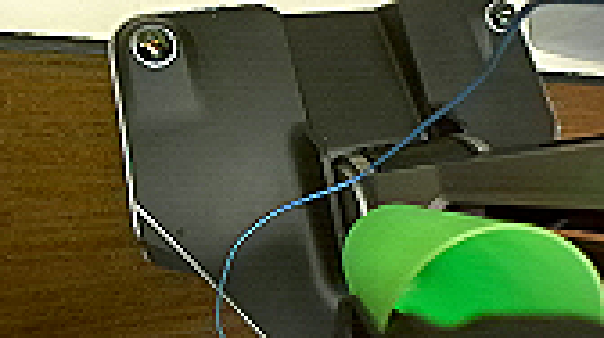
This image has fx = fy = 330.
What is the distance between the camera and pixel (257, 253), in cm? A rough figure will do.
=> 38 cm
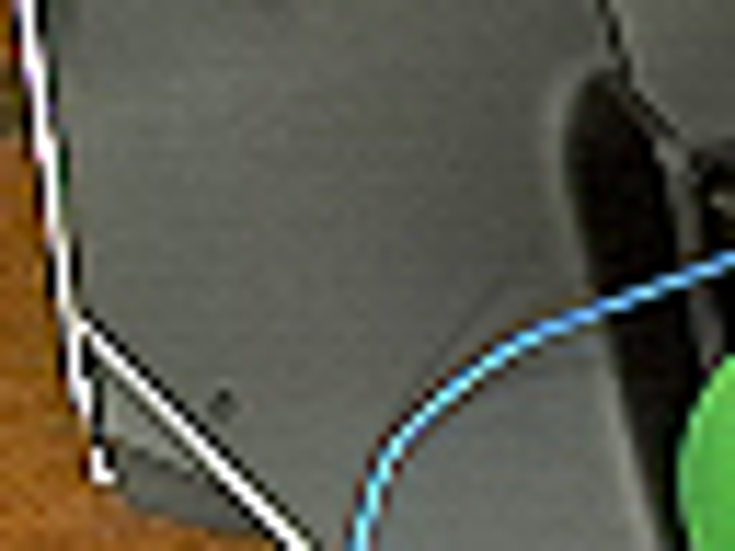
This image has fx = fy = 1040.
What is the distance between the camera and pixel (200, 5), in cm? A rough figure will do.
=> 42 cm
